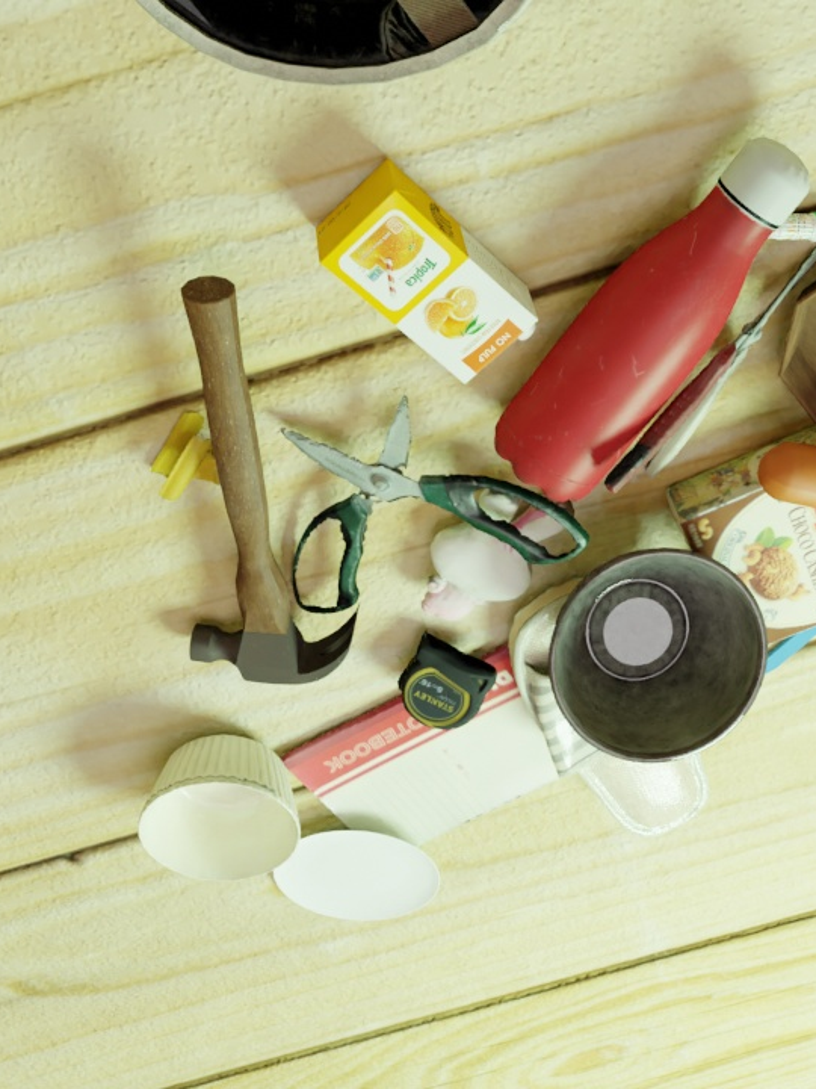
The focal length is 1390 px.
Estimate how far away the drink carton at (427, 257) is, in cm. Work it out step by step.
Edge pixels: (345, 198), (508, 348)
True size ≈ 12.5 cm
Size in pixels = √((508 − 345)² + (348 − 198)²) = 222 px
Distance = focal length × true size / size in pixels = 1390 × 12.5 / 222 = 78.3 cm
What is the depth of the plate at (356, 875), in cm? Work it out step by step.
Edge pixels: (271, 873), (439, 886)
True size ≈ 13.7 cm
Size in pixels = √((439 − 271)² + (886 − 873)²) = 169 px
Distance = focal length × true size / size in pixels = 1390 × 13.7 / 169 = 112.7 cm
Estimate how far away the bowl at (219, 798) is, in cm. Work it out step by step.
Edge pixels: (138, 825), (301, 825)
True size ≈ 11.9 cm
Size in pixels = 301 − 138 = 163 px
Distance = focal length × true size / size in pixels = 1390 × 11.9 / 163 = 101.5 cm
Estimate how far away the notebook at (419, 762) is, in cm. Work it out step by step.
Edge pixels: (321, 803), (529, 700)
True size ≈ 17.8 cm
Size in pixels = √((529 − 321)² + (803 − 700)²) = 232 px
Distance = focal length × true size / size in pixels = 1390 × 17.8 / 232 = 106.6 cm
